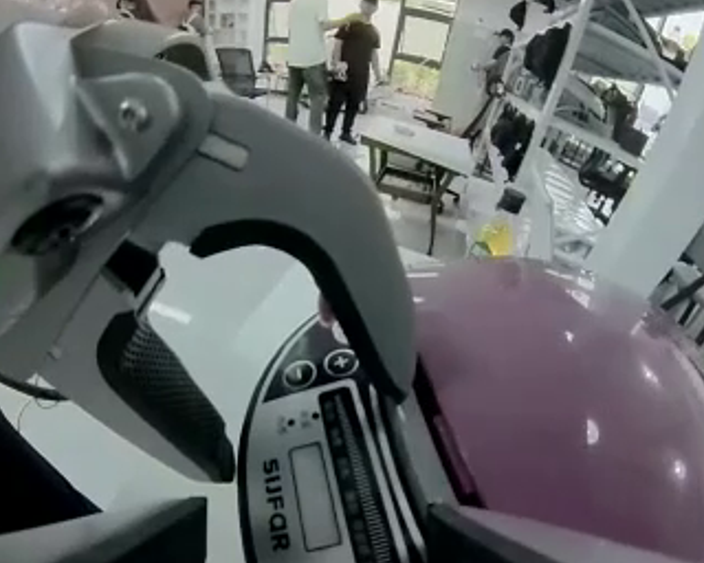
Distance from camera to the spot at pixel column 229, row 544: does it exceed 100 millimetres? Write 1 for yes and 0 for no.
1

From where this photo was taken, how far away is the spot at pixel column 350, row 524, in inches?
About 3.7 inches.

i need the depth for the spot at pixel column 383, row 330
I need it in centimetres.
Roughly 11.4 centimetres from the viewpoint.

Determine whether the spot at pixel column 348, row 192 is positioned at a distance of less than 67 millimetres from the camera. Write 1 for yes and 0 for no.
0

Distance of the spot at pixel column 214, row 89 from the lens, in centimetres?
It's 7.9 centimetres away.

